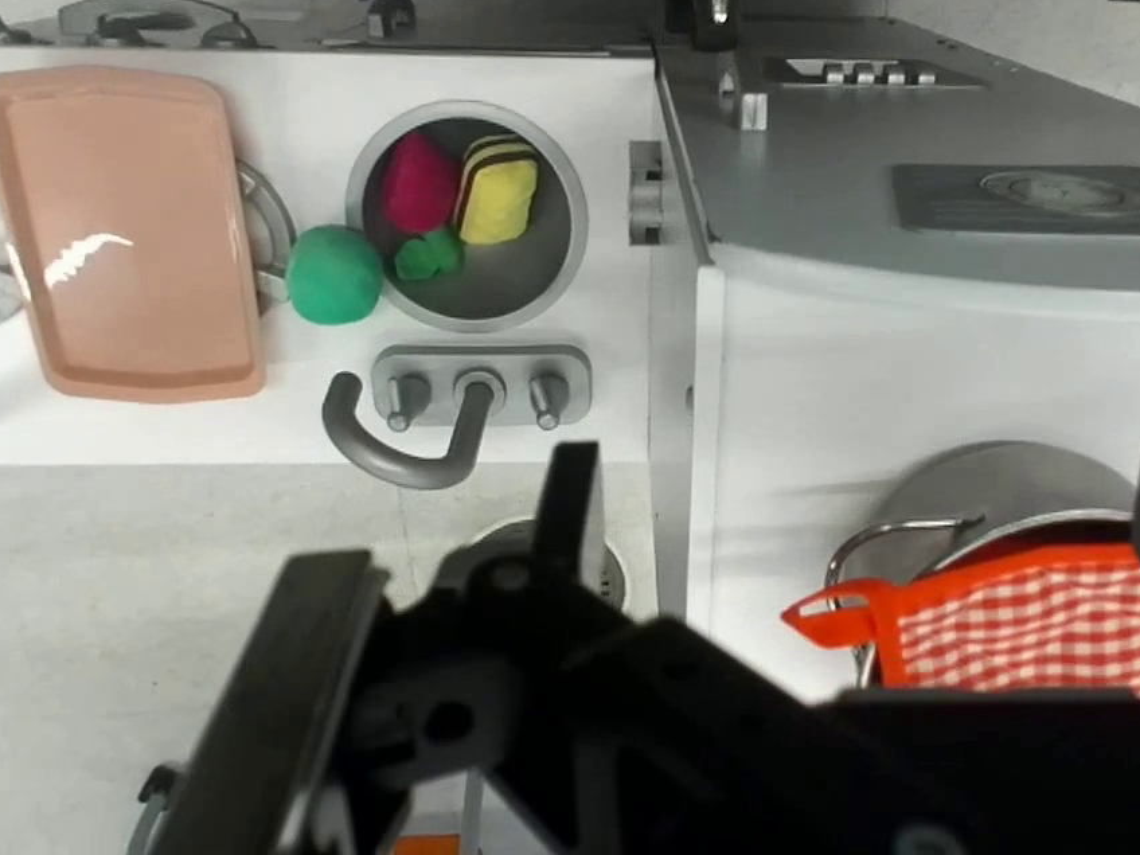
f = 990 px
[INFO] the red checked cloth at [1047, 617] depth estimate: 11.4 inches
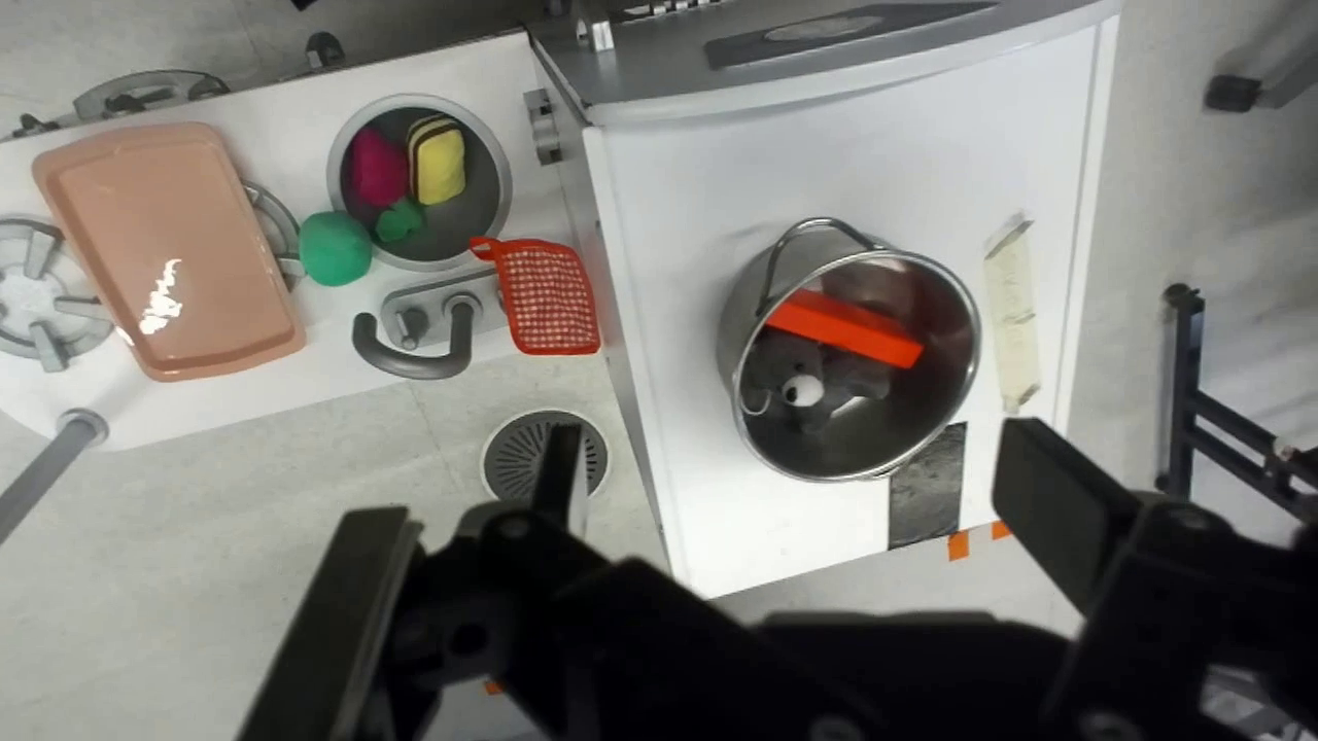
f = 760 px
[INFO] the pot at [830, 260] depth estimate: 12.8 inches
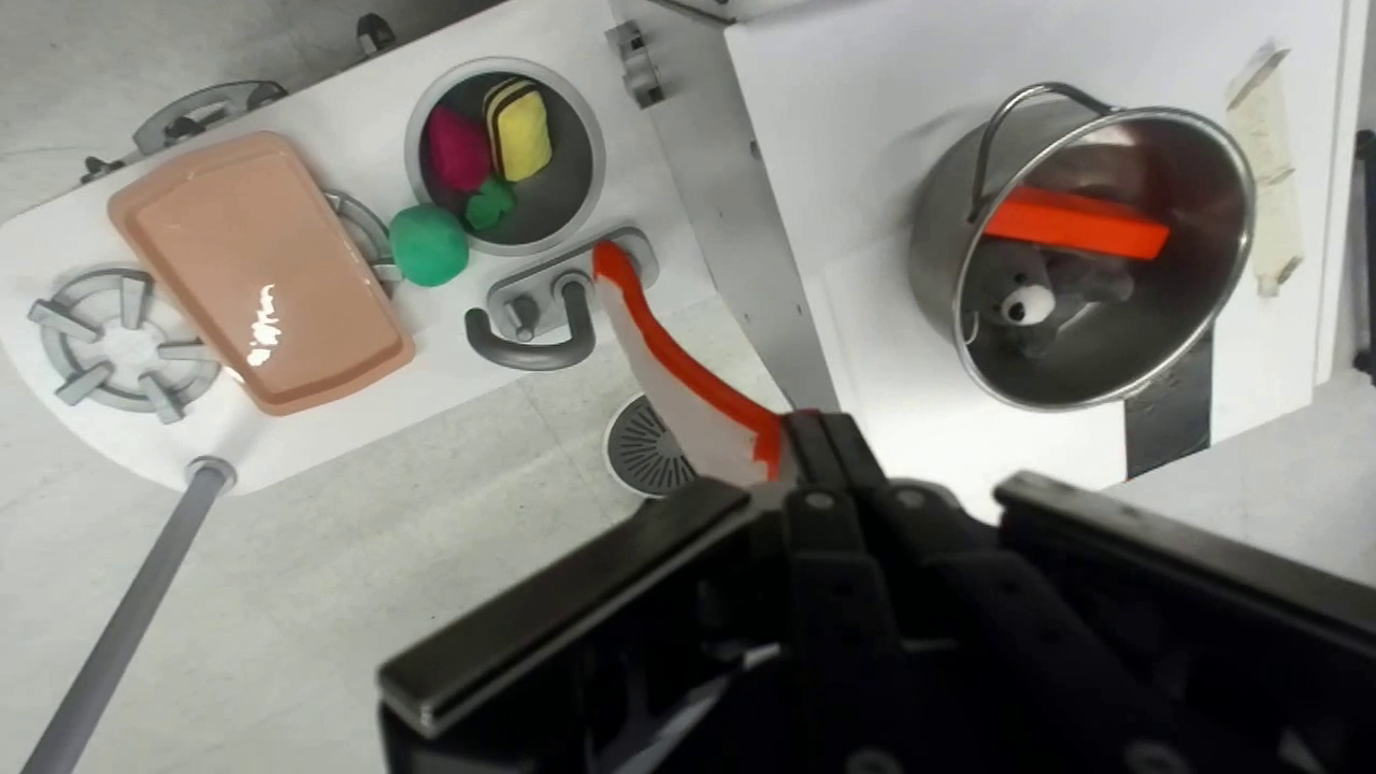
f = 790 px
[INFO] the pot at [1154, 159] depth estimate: 12.5 inches
